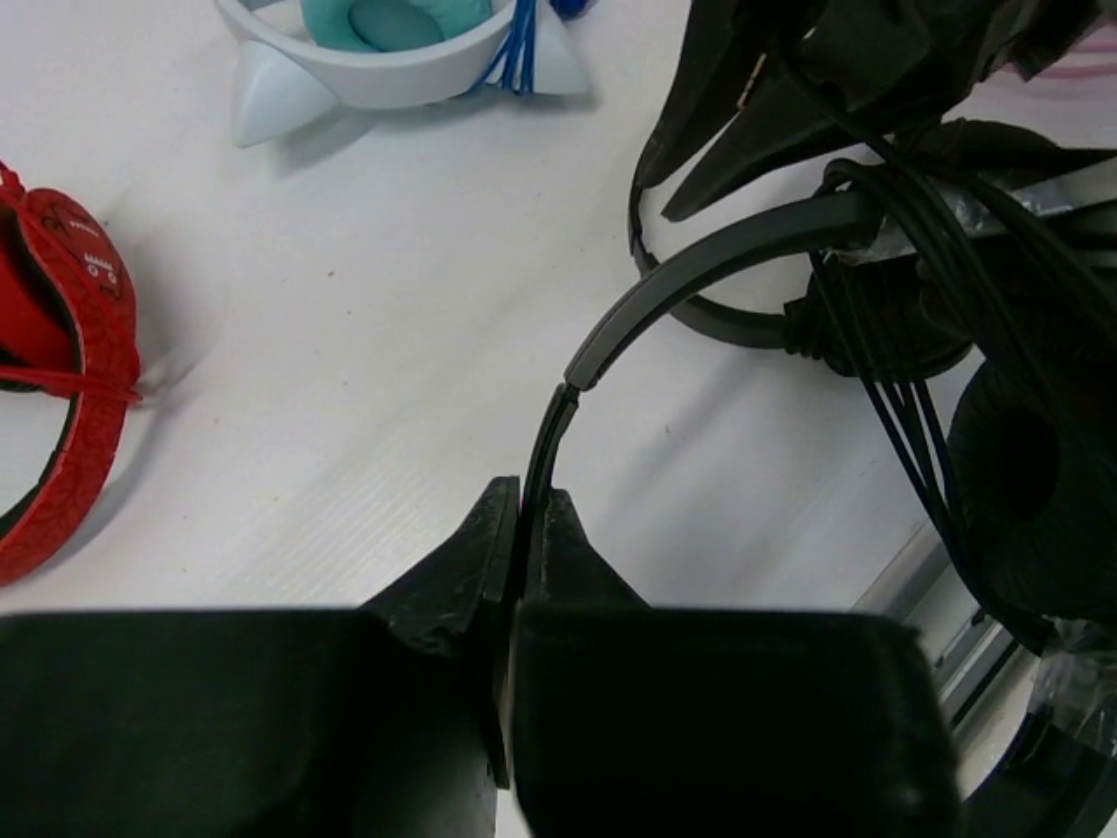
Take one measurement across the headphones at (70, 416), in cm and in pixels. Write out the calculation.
Actual size ≈ 14.2 cm
Edge pixels: (70, 199), (70, 535)
Size in pixels = 535 - 199 = 336 px
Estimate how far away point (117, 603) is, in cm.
29.6
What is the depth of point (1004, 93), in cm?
34.9
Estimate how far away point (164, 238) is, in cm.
34.0
